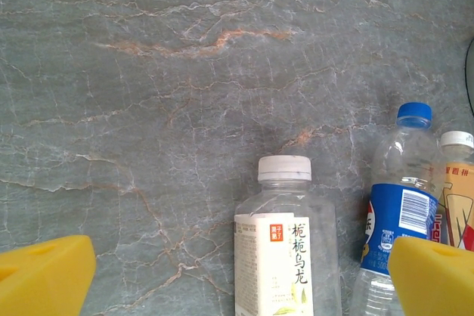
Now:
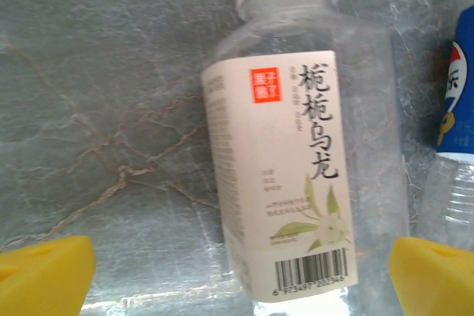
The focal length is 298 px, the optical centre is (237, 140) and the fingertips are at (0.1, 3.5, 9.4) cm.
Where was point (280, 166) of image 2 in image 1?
[280, 275]
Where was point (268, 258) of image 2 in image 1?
out of view
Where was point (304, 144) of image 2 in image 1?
[292, 264]
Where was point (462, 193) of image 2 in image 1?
[375, 295]
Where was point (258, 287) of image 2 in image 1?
out of view
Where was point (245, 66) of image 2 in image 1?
[267, 222]
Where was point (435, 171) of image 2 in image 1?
[359, 278]
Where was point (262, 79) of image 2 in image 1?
[275, 230]
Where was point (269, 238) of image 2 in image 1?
[272, 315]
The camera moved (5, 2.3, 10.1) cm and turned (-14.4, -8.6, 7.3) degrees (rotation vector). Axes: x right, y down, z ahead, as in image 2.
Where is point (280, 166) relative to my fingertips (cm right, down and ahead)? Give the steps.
Match in image 1: (280, 275)
Lens distortion: small
With the camera's turn undone = (280, 275) rotated by (14.4, 8.6, -7.3) degrees = (334, 187)
Parallax in x = 334 − 280 = 54 px
Pixels from centre = 334 − 237 = 97 px
Depth = (focal length × move right − pixels from centre × move ahead) / parallax = (298 × 5 − 97 × 10.1) / 54 = (1490 − 979.7) / 54 = 510.3 / 54 = 9.5 cm
Right of the camera = (x − centre x) × depth / focal length = (280 − 237) × 9.5 / 298 = 1.4 cm
Down from the camera = (y − centre y) × depth / focal length = (166 − 140) × 9.5 / 298 = 0.8 cm
From the fingertips = (right, down, depth) − fingertips = (1.4, 0.8, 9.5) − (0.1, 3.5, 9.4) = (1.3, -2.7, 0.1) cm
Between the fingers? no
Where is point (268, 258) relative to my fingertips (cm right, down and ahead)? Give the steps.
Match in image 1: out of view, so can't triangulate
Depth by eye ≈ 9.5 cm
Right of the camera = (x − centre x) × depth / focal length = (268 − 237) × 9.5 / 298 = 1.0 cm
Down from the camera = (y − centre y) × depth / focal length = (258 − 140) × 9.5 / 298 = 3.8 cm
From the fingertips = (right, down, depth) − fingertips = (1.0, 3.8, 9.5) − (0.1, 3.5, 9.4) = (0.9, 0.3, 0.1) cm
Between the fingers? yes
